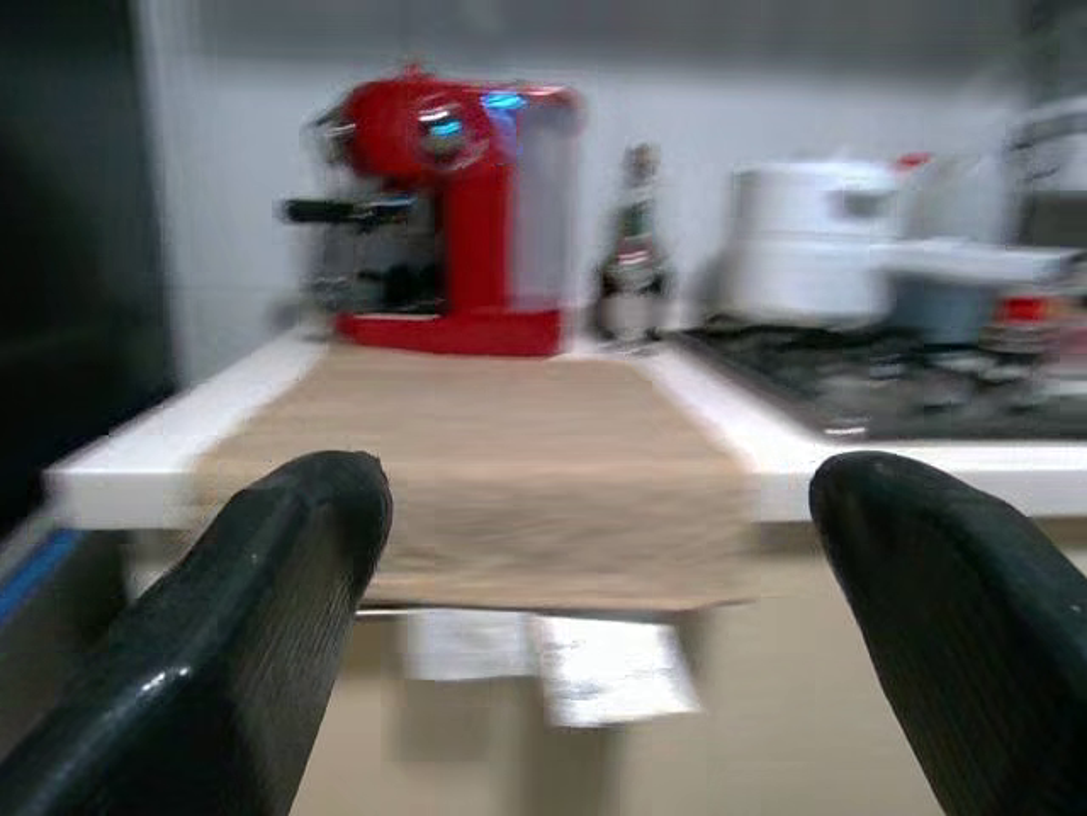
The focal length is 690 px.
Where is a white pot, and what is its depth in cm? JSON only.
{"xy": [787, 199], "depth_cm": 75.4}
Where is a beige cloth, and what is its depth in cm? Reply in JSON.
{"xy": [552, 483], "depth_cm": 39.3}
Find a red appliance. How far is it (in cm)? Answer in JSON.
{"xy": [484, 148], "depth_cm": 67.7}
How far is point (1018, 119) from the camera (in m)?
0.966
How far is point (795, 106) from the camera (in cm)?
91.4
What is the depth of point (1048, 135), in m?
0.937
